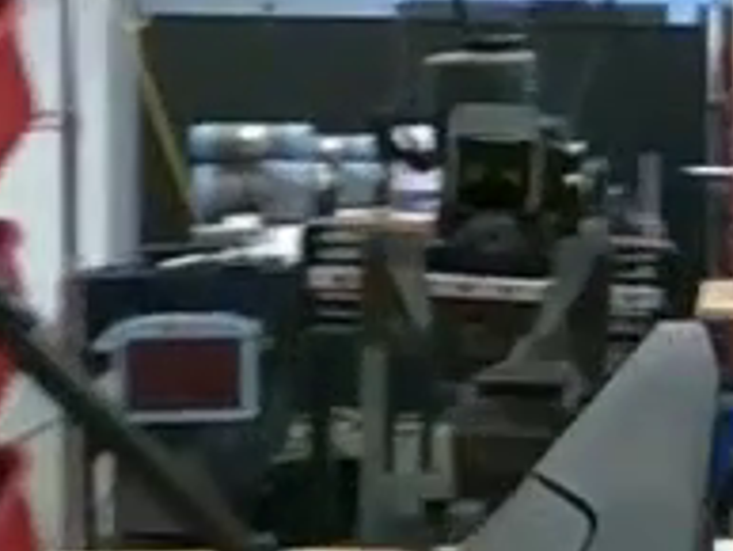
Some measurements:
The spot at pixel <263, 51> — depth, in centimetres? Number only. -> 414.6
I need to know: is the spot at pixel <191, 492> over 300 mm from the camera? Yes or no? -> Yes.
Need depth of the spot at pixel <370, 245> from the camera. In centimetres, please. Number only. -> 59.8
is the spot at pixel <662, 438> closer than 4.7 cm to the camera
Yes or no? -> No.
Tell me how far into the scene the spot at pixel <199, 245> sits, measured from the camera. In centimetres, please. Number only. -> 293.0
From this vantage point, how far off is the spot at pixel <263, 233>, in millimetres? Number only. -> 2899
